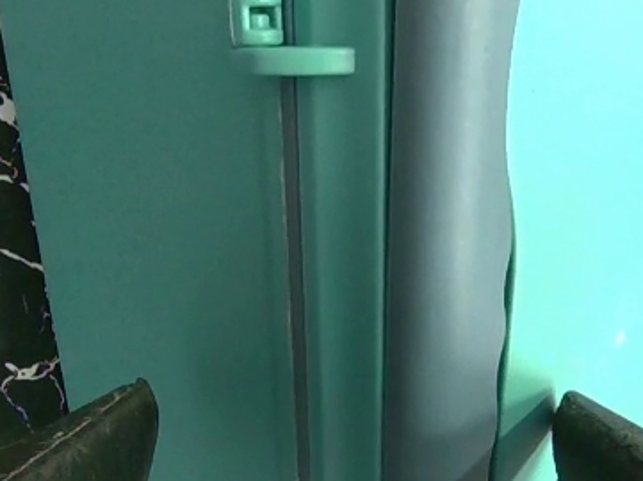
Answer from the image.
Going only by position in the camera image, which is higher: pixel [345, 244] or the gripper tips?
pixel [345, 244]

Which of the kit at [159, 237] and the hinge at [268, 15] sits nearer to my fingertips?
kit

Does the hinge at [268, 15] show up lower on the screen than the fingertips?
no

